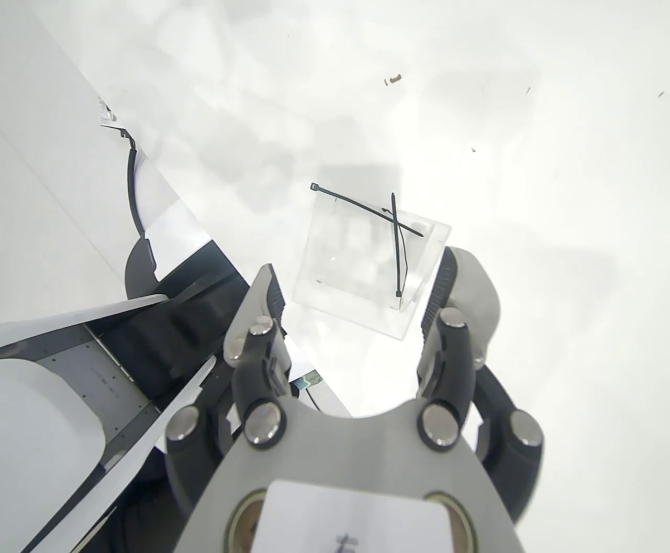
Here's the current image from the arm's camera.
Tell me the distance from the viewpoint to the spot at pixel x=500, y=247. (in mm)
184 mm.

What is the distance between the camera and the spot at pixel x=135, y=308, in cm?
44.9 cm.

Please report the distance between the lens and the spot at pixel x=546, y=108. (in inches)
6.2 in.

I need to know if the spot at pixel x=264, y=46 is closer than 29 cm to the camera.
Yes.

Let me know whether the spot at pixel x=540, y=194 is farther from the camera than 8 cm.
Yes.

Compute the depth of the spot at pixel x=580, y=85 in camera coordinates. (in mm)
151 mm.

